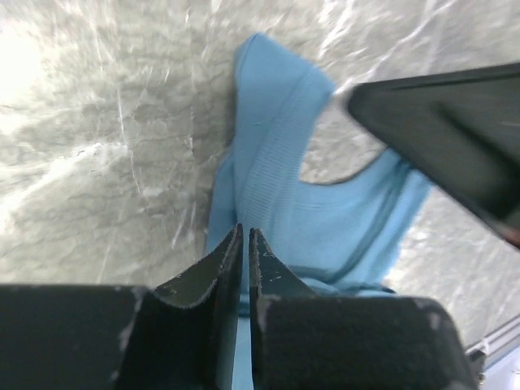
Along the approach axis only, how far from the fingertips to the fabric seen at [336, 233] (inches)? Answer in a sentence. Only counting the approach direction, the fabric seen at [336, 233] is forward of the fingertip plane by 2.3 in.
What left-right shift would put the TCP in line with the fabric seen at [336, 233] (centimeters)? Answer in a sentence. The side offset from the fingertips to the fabric seen at [336, 233] works out to 6.7 cm right.
